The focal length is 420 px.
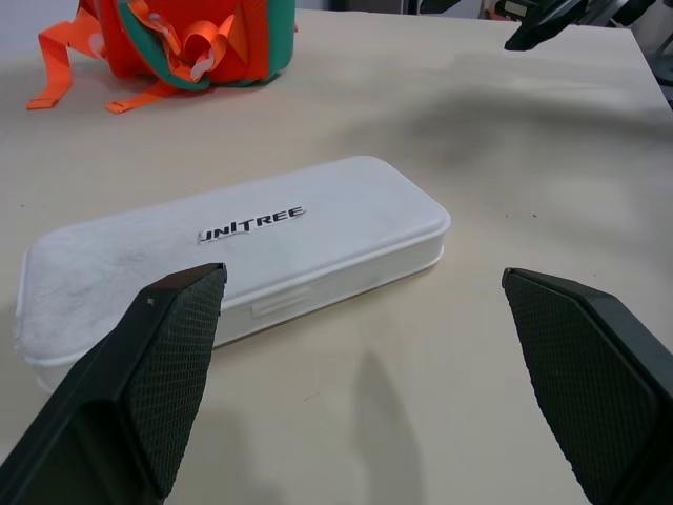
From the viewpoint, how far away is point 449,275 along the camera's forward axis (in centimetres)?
20.7

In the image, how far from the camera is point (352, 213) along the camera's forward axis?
0.622ft

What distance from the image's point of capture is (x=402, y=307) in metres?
0.192

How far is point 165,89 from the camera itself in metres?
0.397

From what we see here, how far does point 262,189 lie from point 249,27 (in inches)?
9.47

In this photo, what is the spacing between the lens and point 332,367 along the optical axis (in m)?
0.169

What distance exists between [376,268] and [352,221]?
0.024m

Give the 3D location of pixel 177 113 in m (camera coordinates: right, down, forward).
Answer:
(-0.141, -0.125, 0.364)

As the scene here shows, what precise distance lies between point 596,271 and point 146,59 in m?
0.375

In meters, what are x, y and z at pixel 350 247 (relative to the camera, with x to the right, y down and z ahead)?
(0.006, -0.003, 0.174)

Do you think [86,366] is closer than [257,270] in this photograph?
Yes

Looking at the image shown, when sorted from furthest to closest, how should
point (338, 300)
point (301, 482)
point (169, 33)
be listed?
point (169, 33) → point (338, 300) → point (301, 482)

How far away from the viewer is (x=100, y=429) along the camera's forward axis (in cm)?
5.7

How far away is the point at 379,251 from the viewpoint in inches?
6.99

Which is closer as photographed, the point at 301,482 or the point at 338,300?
the point at 301,482

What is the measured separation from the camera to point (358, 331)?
182 mm

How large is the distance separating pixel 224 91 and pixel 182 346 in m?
0.387

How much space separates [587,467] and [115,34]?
44.4 cm

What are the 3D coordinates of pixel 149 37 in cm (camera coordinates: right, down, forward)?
(-15.7, -18.2, 34.4)

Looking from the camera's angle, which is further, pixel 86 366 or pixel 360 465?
pixel 360 465

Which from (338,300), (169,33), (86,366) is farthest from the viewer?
(169,33)

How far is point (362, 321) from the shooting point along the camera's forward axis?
0.186 metres
